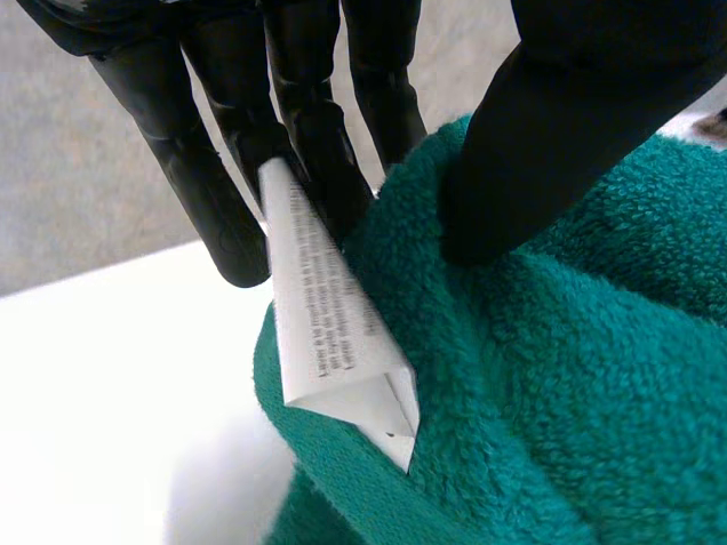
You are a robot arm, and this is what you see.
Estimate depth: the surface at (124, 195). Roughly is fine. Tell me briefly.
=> It's roughly 58 cm from the lens.
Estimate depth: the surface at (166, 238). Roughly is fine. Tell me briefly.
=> It's roughly 61 cm from the lens.
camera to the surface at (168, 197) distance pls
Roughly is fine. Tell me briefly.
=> Roughly 60 cm.
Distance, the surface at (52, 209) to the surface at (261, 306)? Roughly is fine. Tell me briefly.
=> The distance is about 35 cm.
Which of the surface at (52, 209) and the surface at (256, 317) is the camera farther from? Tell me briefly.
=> The surface at (52, 209) is the more distant one.
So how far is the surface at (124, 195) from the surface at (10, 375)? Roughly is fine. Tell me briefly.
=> The distance is about 28 cm.
